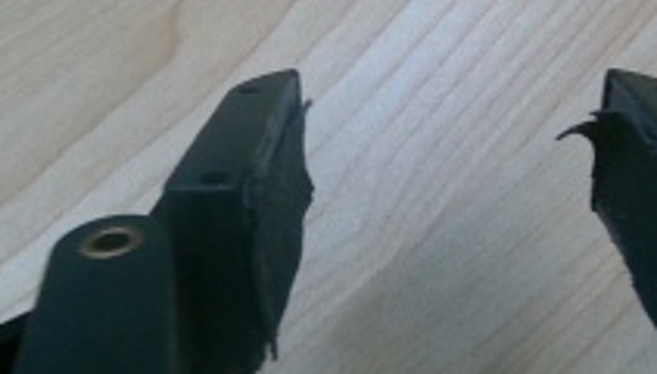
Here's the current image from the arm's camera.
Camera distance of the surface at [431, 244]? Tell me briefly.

The depth of the surface at [431, 244] is 13.2 centimetres.

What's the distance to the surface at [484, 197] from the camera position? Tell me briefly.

The distance from the camera to the surface at [484, 197] is 13.4 centimetres.

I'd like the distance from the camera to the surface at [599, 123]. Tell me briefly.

From the viewpoint of this photo, the surface at [599, 123] is 10.5 centimetres away.

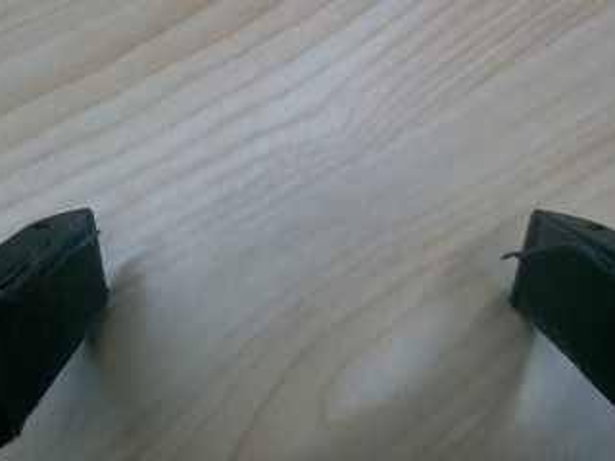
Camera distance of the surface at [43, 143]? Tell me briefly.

The depth of the surface at [43, 143] is 11.6 centimetres.

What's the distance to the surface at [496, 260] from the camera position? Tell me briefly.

The distance from the camera to the surface at [496, 260] is 11.0 centimetres.

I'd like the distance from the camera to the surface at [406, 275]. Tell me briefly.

From the viewpoint of this photo, the surface at [406, 275] is 11.0 centimetres away.

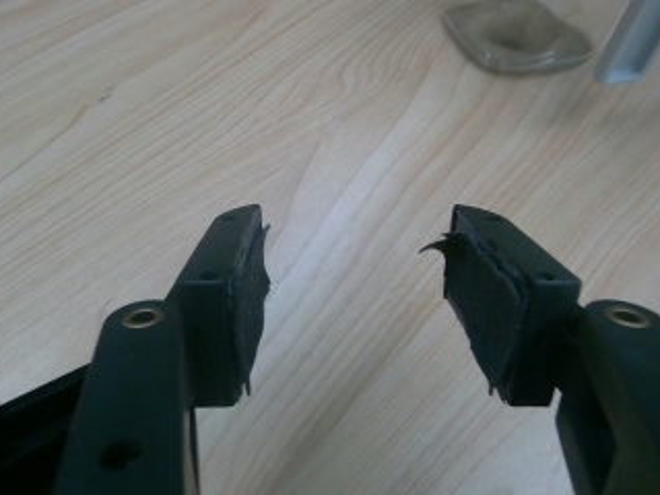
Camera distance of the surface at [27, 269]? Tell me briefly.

The depth of the surface at [27, 269] is 16.5 centimetres.

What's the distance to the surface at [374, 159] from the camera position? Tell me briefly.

The distance from the camera to the surface at [374, 159] is 19.6 centimetres.

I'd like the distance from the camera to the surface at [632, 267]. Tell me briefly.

From the viewpoint of this photo, the surface at [632, 267] is 16.8 centimetres away.

